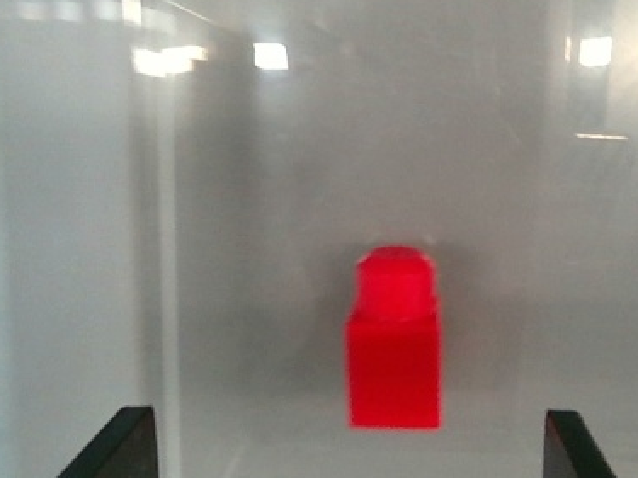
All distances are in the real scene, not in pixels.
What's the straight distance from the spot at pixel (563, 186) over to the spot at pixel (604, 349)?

approximately 6.4 centimeters

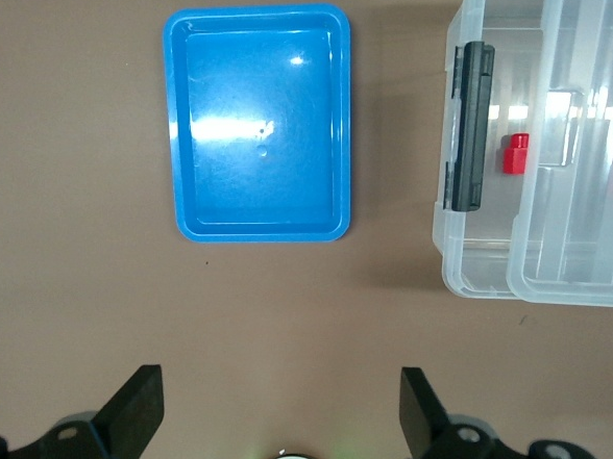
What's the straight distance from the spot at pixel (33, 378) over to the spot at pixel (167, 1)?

approximately 66.7 centimeters

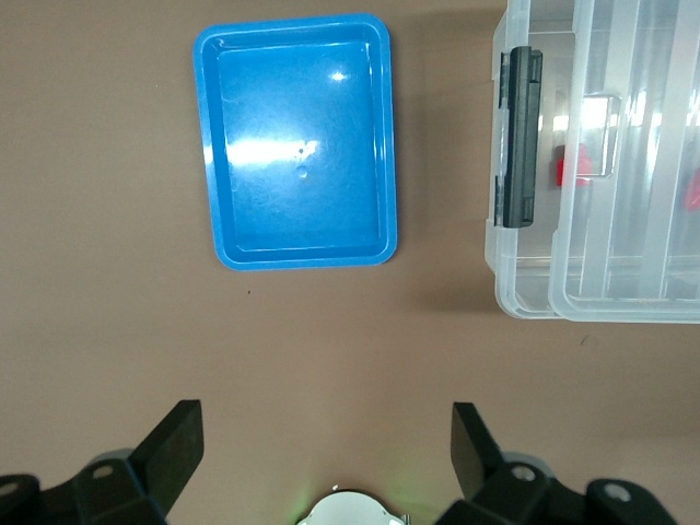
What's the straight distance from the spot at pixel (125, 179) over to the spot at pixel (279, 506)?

approximately 59.4 centimeters

